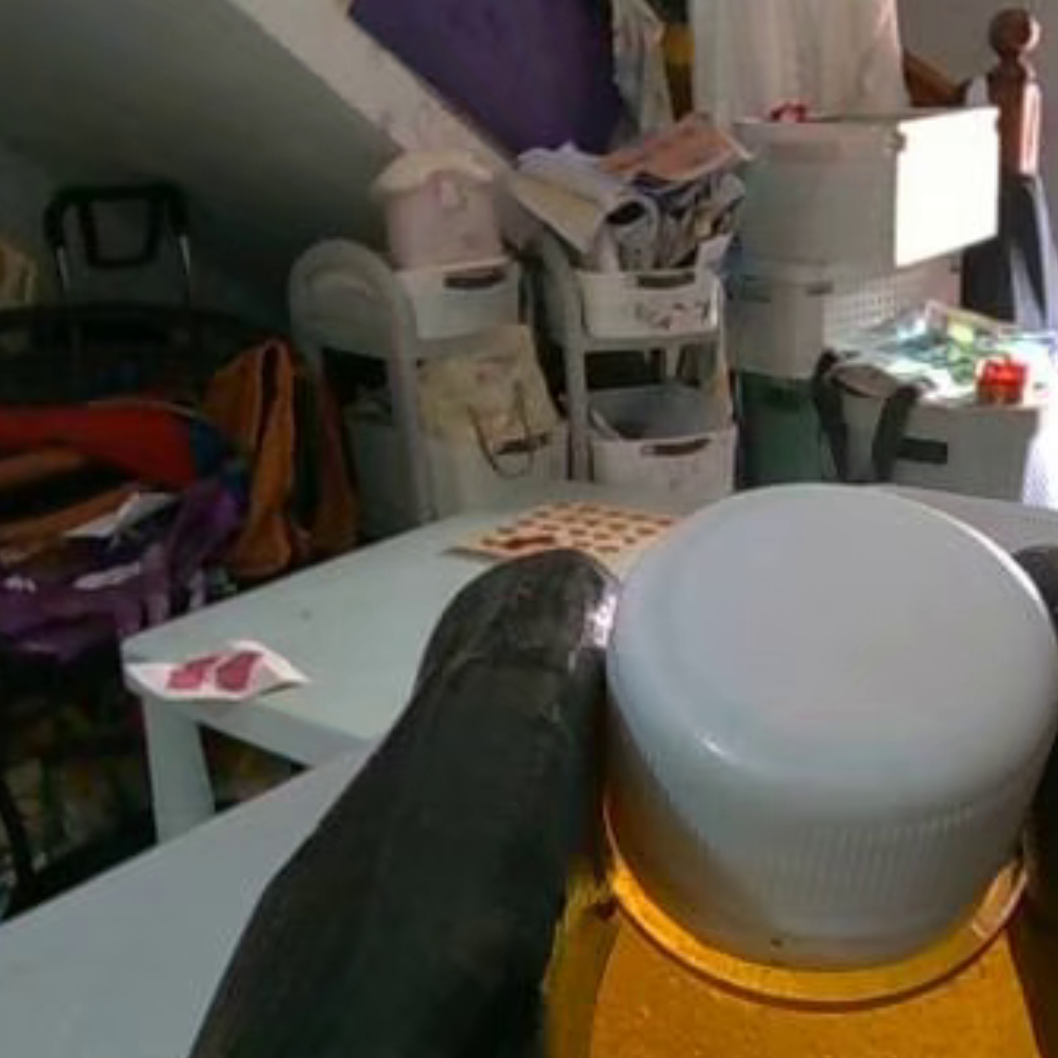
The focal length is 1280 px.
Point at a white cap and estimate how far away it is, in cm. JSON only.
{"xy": [832, 658], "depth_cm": 7.6}
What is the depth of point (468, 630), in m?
0.077
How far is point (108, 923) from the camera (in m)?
0.382
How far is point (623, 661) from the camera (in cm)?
7.7
